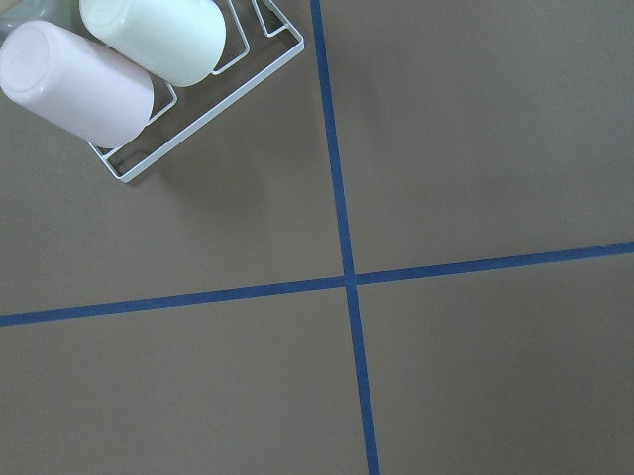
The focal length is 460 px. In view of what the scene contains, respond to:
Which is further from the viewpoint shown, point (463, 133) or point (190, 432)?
point (463, 133)

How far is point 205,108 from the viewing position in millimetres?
451

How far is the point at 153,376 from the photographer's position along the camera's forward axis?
16.38 inches

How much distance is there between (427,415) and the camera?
15.85 inches

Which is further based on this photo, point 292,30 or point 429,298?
point 292,30

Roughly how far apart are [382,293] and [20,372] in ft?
1.117

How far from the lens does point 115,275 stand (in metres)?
0.431

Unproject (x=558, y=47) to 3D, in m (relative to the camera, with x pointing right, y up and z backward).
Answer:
(0.235, 0.188, -0.449)

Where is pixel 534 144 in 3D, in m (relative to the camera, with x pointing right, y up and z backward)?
(0.205, 0.090, -0.435)

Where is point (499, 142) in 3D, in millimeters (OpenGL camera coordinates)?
(173, 93, -437)

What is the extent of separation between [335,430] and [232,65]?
14.11 inches

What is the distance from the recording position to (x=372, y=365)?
1.346 feet

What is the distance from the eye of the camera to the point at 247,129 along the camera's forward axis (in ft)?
1.469

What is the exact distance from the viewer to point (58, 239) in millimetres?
438

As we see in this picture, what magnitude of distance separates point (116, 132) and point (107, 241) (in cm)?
13.0

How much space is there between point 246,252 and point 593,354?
323mm

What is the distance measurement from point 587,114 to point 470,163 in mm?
124

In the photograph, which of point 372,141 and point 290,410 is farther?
point 372,141

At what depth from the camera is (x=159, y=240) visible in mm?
435

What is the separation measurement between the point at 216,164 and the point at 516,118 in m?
0.290

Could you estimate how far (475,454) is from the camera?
396 millimetres
